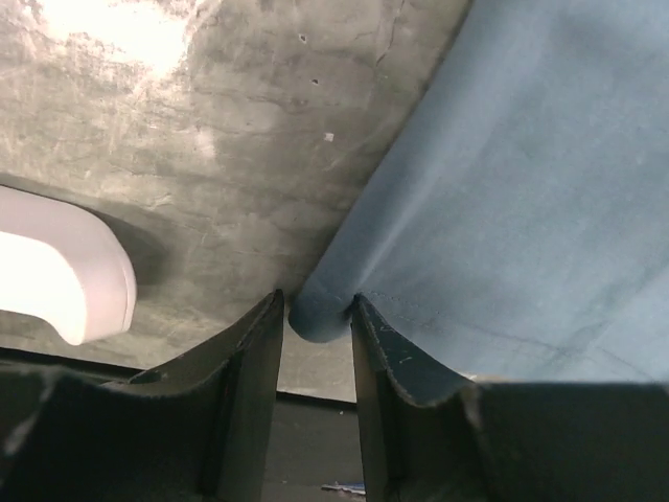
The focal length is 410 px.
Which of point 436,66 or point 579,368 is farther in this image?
point 579,368

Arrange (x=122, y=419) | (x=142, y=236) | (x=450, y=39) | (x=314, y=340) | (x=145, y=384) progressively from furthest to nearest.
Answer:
(x=314, y=340) > (x=142, y=236) > (x=450, y=39) > (x=145, y=384) > (x=122, y=419)

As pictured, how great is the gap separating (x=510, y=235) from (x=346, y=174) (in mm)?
64

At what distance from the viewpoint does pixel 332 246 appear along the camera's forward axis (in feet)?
0.45

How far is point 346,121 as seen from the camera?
11.4 cm

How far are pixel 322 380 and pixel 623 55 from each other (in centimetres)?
15.7

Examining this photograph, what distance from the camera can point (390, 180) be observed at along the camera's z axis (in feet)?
0.41

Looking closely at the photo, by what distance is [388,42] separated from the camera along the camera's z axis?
10.2 cm

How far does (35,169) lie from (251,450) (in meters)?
0.10

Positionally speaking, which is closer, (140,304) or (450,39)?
(450,39)

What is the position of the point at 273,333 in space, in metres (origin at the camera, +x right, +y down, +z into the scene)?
(-0.019, 0.025, 0.131)

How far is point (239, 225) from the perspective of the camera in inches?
5.12

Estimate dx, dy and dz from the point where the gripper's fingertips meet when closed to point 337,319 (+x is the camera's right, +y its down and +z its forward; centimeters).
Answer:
(0.7, 0.7, 0.6)

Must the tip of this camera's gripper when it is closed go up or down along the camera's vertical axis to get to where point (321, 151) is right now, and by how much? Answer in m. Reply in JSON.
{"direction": "up", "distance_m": 0.047}

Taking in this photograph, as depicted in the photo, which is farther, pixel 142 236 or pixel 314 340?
pixel 314 340

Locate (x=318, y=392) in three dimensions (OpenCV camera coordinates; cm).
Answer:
(-0.7, 6.4, 18.8)

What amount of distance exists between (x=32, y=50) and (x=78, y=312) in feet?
0.21

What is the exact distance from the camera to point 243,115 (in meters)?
0.11

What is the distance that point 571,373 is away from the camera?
0.619ft

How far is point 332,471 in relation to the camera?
22.7 centimetres

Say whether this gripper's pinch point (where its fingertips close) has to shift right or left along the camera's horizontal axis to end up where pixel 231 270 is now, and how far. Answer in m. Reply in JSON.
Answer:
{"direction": "left", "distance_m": 0.029}

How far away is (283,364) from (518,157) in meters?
0.12

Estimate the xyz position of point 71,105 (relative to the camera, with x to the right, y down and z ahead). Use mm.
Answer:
(-67, -38, 103)

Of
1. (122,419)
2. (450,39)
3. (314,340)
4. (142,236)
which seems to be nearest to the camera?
(122,419)

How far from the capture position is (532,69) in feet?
0.36

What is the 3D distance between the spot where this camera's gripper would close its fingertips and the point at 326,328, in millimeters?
15

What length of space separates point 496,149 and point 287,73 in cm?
6.6
